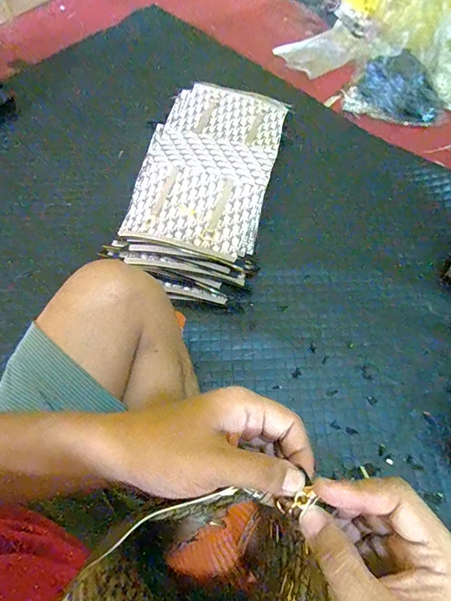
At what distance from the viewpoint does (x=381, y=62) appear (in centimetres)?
92.1

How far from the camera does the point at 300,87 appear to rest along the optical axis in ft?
3.206

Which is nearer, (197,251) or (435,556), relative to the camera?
(435,556)

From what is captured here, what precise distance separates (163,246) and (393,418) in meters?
0.474

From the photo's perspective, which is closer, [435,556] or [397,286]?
[435,556]

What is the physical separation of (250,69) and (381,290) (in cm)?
61.6

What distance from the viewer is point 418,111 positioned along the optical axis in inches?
36.64

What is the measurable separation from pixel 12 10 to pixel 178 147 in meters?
0.848

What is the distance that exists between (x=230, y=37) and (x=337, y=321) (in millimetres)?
879

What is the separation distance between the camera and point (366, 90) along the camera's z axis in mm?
955

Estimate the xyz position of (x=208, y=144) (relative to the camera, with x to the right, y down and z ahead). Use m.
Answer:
(-0.035, -0.313, 0.738)

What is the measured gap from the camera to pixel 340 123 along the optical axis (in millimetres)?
922

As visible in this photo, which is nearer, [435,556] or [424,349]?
[435,556]

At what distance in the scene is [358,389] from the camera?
616 mm

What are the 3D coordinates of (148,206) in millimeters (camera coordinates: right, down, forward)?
(-142, -172, 679)

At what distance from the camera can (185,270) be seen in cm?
64.2

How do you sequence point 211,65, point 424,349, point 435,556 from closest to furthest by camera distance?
point 435,556, point 424,349, point 211,65

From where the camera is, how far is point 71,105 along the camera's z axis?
0.804 m

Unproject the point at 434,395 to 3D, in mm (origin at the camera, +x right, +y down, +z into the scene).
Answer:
(347, 157, 613)

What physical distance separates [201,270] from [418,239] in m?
0.458

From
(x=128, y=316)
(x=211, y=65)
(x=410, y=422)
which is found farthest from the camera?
(x=211, y=65)

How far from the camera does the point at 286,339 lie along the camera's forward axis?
2.102ft

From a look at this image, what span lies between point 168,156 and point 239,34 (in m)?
0.610
